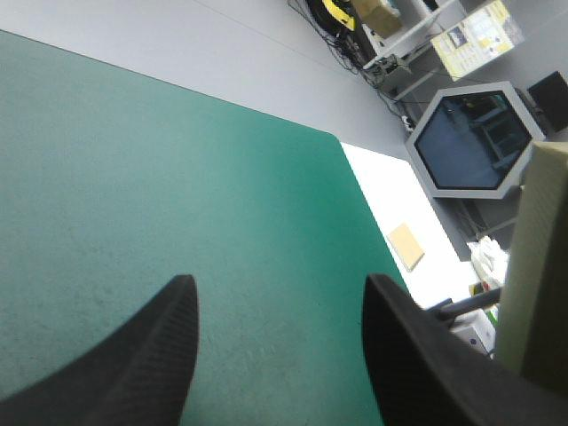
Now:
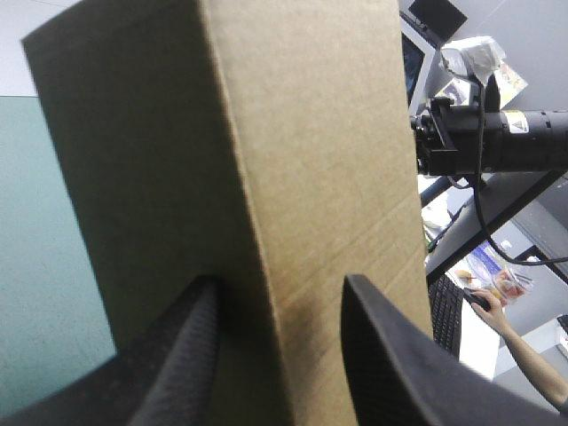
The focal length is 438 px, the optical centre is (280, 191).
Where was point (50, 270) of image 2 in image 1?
[199, 255]
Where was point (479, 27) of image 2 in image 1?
out of view
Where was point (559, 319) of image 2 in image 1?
out of view
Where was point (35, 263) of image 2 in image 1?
[189, 245]
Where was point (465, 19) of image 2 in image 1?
out of view
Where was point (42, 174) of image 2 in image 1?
[205, 167]
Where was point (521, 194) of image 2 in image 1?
out of view
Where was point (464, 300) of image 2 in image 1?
hidden
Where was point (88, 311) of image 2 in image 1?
[220, 304]
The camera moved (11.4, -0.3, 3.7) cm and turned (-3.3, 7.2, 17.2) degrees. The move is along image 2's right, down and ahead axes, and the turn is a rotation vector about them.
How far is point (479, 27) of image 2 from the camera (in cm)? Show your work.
Match in image 1: out of view, so can't triangulate
Depth ≈ 383.8 cm
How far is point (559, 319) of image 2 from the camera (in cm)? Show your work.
Match in image 1: out of view, so can't triangulate
Depth ≈ 237.9 cm
